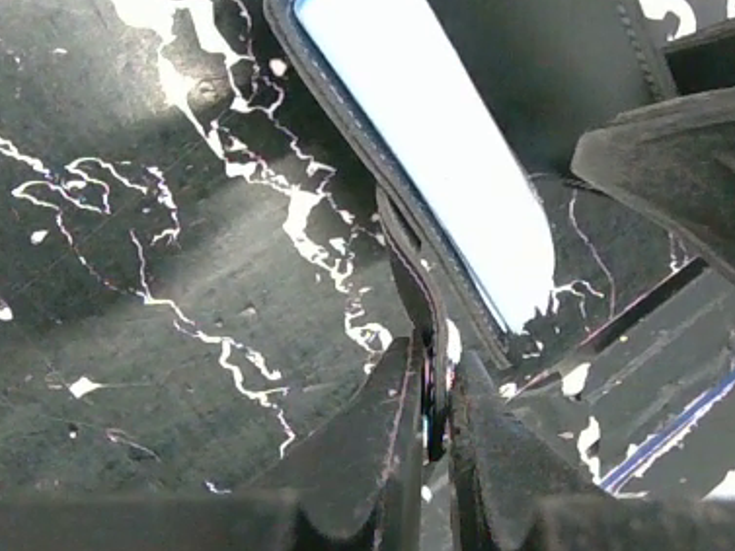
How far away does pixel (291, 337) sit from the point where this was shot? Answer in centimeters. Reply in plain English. Looks like 23.2 centimetres.
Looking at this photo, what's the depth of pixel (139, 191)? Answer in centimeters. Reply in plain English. Estimated at 19.9 centimetres.
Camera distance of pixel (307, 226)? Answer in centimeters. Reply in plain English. The depth is 22.1 centimetres.
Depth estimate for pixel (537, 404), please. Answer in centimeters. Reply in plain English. The depth is 28.8 centimetres.
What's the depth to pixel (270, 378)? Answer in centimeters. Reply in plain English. That's 23.3 centimetres.
